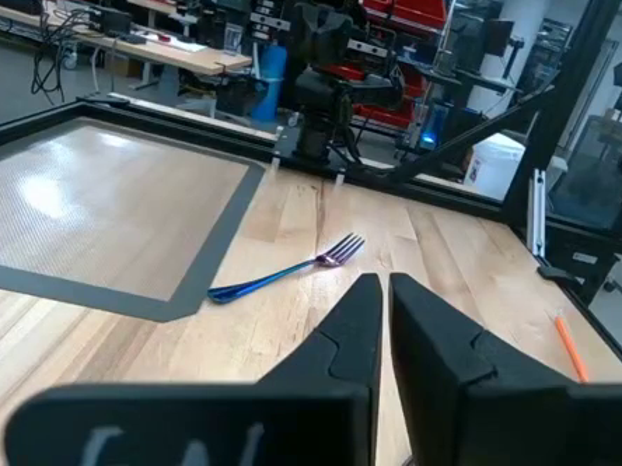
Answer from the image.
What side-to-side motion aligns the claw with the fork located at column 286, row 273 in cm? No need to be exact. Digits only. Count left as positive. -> 7
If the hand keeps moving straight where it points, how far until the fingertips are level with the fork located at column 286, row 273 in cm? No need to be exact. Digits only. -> 30
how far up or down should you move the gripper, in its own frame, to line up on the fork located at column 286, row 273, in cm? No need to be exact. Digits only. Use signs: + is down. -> 15
